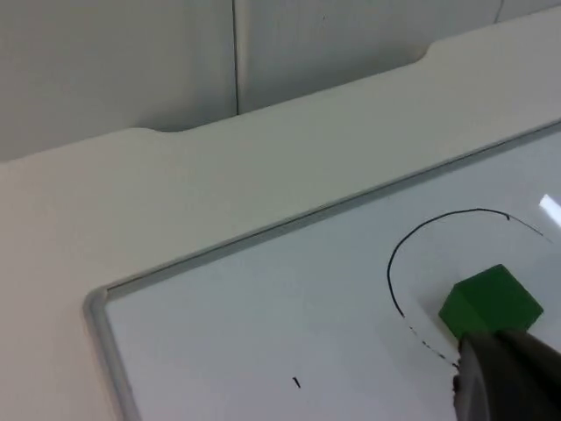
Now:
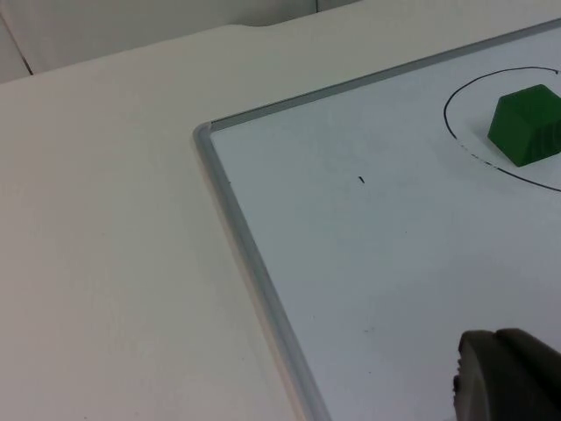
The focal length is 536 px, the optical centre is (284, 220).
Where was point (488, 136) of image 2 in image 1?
[439, 315]
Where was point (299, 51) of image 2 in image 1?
[217, 176]
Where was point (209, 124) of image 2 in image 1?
[105, 291]
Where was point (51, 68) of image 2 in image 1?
out of view
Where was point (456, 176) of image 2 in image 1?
[406, 375]
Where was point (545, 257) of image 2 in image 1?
out of view
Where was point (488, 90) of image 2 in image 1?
[433, 245]
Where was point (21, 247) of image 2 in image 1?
out of view
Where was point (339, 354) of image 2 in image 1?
out of view
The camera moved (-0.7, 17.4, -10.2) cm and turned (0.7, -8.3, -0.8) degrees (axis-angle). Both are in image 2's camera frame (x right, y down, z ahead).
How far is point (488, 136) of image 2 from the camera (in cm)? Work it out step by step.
Same point in image 1: (439, 315)
Lens distortion: small
Corrected for the turn = (439, 315) rotated by (-0.7, 8.3, 0.8) degrees = (526, 330)
Shift in y = 330 - 136 = 194 px
Pixels from centre = 330 - 220 = 110 px
Depth = (focal length * move down - pixels from centre * move ahead) / shift = (536 * 17.4 - 110 * (-10.2)) / 194 = (9326.4 - (-1122)) / 194 = 10448.4 / 194 = 53.9 cm
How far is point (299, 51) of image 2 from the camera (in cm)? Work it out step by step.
Same point in image 1: (217, 176)
Lens distortion: small
Corrected for the turn = (217, 176) rotated by (-0.7, 8.3, 0.8) degrees = (296, 183)
Shift in y = 183 - 51 = 132 px
Pixels from centre = 183 - 220 = -37 px
Depth = (focal length * move down - pixels from centre * move ahead) / shift = (536 * 17.4 - (-37) * (-10.2)) / 132 = (9326.4 - 377.4) / 132 = 8949 / 132 = 67.8 cm
